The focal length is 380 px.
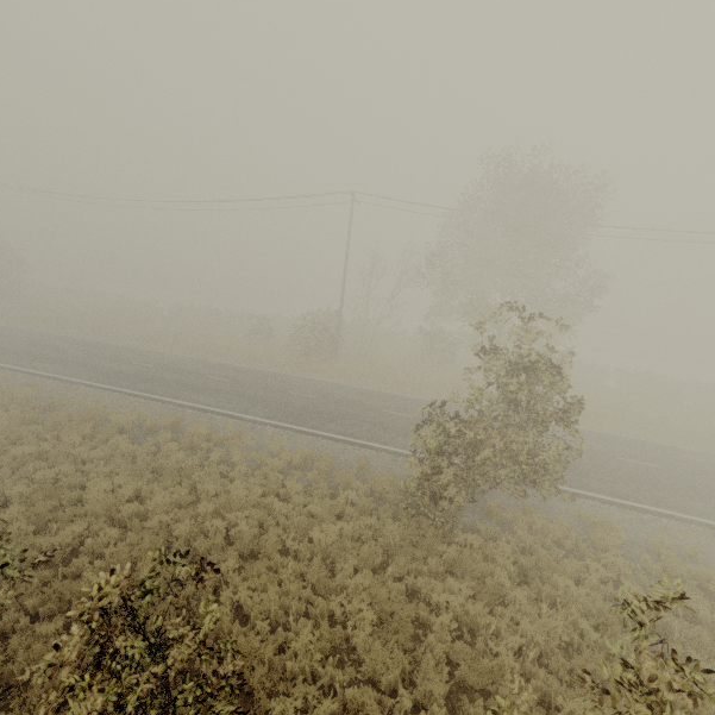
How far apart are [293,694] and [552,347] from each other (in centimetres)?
1010

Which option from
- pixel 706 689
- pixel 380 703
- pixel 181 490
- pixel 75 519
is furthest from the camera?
pixel 181 490

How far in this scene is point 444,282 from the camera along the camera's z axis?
23.0 m

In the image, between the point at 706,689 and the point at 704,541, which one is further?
the point at 704,541

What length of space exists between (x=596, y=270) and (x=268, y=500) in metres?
20.7

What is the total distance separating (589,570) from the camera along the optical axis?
9.54m

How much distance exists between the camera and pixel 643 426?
20.9 m

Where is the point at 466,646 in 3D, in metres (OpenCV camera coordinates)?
(2.01, 5.32, 7.07)

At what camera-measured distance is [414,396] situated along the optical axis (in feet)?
71.1

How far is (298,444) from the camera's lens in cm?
1468

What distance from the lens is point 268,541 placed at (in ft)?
29.0

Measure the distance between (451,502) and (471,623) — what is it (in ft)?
8.98

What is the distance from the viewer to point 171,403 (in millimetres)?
17108

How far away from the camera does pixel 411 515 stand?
10.5 m

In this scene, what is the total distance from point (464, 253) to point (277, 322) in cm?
2101

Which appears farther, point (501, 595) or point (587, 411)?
point (587, 411)

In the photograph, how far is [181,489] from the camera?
10808mm

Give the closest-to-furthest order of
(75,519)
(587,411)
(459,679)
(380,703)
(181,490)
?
(380,703) < (459,679) < (75,519) < (181,490) < (587,411)

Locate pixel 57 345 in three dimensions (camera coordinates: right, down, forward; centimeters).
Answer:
(-1911, -76, 2402)

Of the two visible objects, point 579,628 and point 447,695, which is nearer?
point 447,695

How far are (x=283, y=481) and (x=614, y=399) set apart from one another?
74.3 ft
